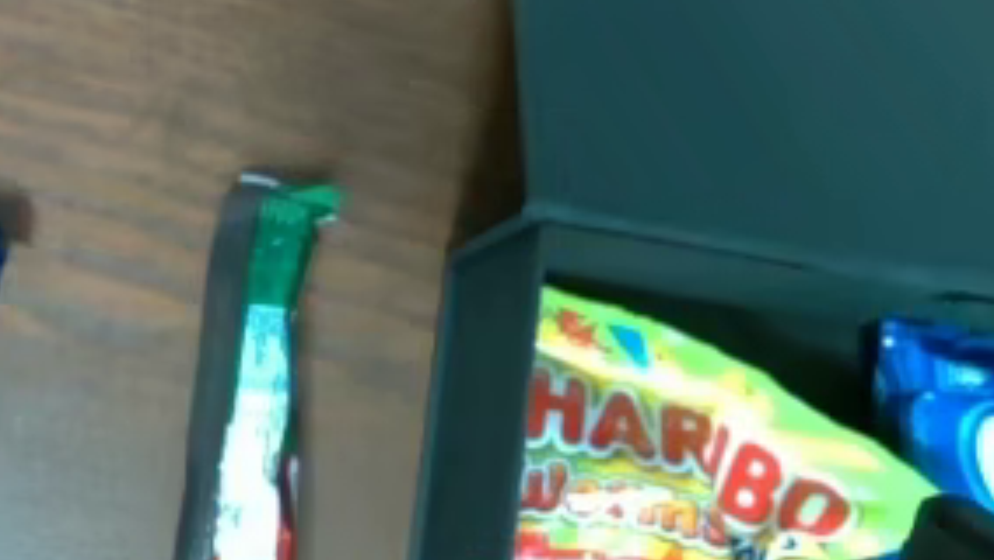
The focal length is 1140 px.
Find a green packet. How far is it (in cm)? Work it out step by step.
Pixel: (239, 463)
Endpoints: (189, 420), (297, 433)
Span in the image = sqrt((297 - 189)^2 + (433 - 420)^2) = 109 px
Actual span: about 3.0 cm
Distance = focal length * actual span / span in the image = 1140 * 3.0 / 109 = 31.4 cm
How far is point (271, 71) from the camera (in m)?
0.36
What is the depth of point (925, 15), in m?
0.37
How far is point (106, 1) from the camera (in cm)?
35.5
